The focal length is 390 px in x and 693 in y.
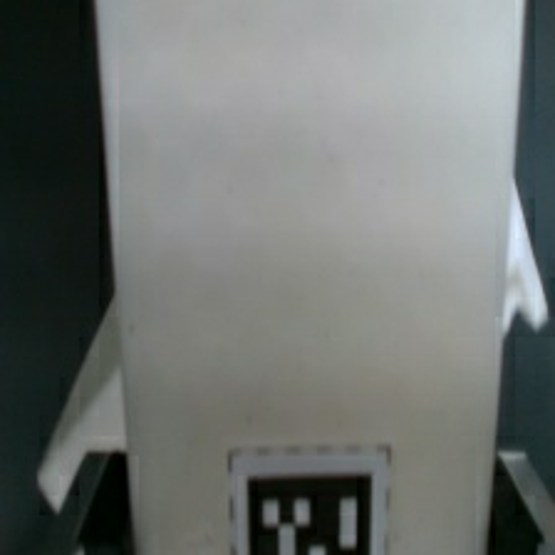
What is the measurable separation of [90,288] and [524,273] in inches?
10.27

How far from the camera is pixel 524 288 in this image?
0.240m

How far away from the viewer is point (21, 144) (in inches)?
8.57

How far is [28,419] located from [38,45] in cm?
12.9

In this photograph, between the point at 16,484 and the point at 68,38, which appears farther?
the point at 16,484

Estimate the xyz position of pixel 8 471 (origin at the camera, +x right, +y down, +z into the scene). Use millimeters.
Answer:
(-176, 72, 252)

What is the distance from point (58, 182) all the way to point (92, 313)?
0.047 meters

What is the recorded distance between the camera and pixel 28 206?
224 mm

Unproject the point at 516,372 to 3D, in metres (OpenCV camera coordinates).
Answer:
(0.153, 0.037, 0.255)

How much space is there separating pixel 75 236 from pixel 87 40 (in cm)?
6.3

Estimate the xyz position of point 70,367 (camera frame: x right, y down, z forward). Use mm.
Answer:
(-130, 33, 242)

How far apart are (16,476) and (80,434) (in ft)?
0.165

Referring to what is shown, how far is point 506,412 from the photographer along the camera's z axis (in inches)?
10.27

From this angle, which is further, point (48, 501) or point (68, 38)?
point (48, 501)

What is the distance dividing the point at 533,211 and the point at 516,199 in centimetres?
1.4

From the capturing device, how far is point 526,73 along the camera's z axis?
223 mm

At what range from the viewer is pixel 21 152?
0.218 meters

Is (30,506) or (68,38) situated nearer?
(68,38)

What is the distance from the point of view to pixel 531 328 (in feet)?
0.818

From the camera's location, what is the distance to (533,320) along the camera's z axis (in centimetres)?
24.6

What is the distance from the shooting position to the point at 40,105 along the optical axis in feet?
0.704
